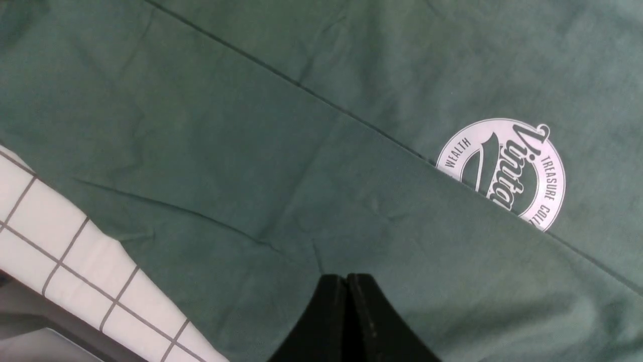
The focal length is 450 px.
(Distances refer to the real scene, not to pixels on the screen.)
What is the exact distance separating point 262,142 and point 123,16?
129mm

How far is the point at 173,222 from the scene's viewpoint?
12.17 inches

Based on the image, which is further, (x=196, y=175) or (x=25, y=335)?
(x=25, y=335)

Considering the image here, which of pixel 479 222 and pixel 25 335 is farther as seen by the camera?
pixel 25 335

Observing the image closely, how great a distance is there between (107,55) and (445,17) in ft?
0.750

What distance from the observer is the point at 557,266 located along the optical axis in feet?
0.955

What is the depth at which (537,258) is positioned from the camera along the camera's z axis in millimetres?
292

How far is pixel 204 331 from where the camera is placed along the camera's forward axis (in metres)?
0.306

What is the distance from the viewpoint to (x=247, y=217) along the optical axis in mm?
303

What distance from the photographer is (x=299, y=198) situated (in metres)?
0.302

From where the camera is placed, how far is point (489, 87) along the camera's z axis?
0.971ft

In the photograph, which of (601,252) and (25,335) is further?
(25,335)

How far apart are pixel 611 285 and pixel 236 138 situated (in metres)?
0.258

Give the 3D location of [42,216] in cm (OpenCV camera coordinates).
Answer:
(-19.8, 1.9, 31.4)

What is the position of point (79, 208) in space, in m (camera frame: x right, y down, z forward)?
(-0.173, 0.013, 0.314)

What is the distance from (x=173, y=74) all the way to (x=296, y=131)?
0.093 metres

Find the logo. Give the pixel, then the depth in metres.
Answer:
[502, 171], 0.295 metres

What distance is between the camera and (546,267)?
0.957ft
